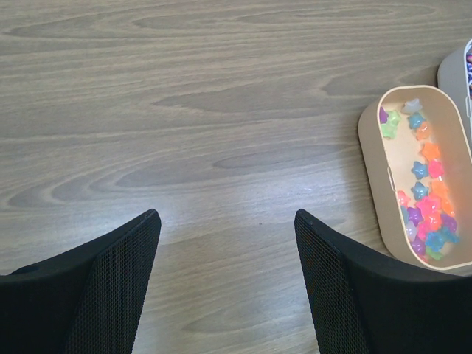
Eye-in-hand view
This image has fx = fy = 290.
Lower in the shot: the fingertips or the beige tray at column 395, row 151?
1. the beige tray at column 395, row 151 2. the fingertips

2

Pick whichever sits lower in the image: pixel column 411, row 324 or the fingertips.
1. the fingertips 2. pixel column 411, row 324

2

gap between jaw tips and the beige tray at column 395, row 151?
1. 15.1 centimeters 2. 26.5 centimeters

2

